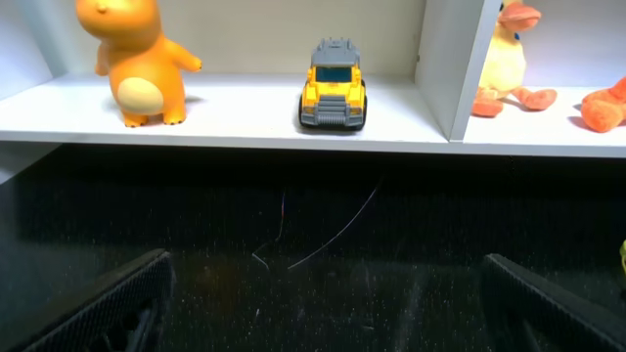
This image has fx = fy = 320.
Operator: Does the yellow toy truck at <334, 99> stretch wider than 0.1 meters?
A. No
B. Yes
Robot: A
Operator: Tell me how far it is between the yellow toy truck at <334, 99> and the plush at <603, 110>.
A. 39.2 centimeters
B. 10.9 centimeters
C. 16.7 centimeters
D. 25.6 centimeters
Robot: D
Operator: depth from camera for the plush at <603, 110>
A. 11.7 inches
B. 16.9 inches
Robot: A
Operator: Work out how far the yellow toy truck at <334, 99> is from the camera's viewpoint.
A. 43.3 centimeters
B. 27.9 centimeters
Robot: B
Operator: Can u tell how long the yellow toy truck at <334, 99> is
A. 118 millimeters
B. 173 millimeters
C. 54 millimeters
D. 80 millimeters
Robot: D
